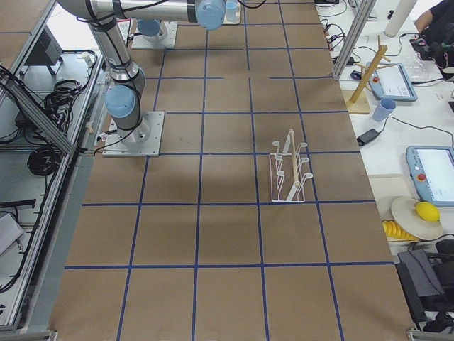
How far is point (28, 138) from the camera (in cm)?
203.3
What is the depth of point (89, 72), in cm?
240.6
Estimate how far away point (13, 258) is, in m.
1.594
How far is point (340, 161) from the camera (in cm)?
115.4
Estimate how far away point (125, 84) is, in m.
1.073
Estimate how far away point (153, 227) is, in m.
1.017
